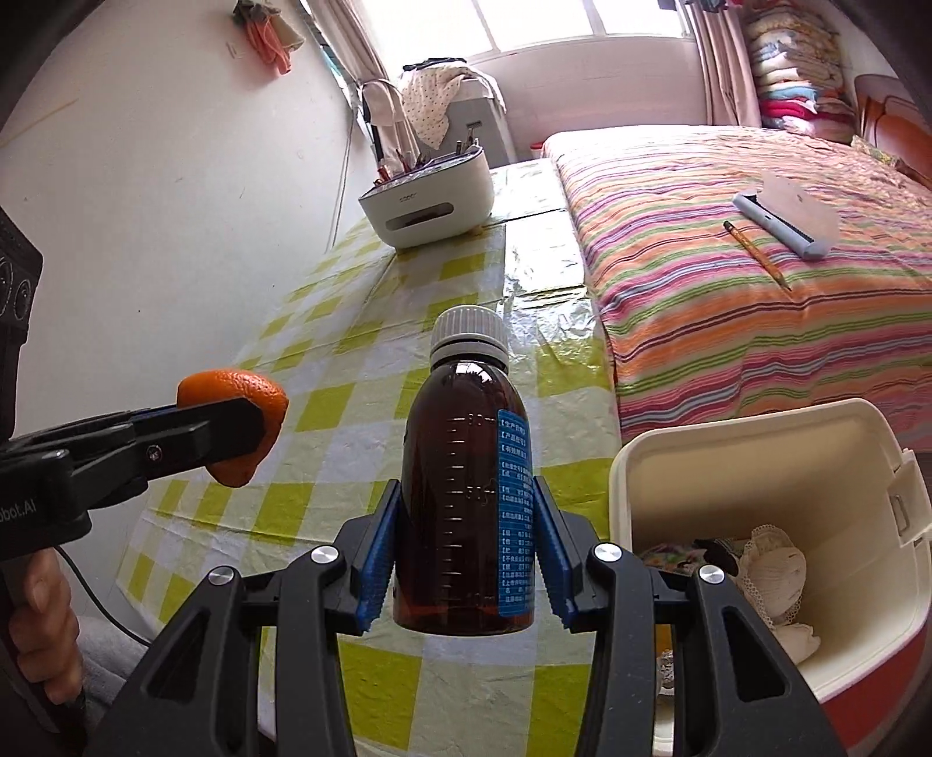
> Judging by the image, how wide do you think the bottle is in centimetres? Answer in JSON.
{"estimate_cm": 3.9}
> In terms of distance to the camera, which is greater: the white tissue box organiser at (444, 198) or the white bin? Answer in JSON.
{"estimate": "white tissue box organiser"}
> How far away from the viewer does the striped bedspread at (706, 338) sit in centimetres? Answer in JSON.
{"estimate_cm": 24.7}
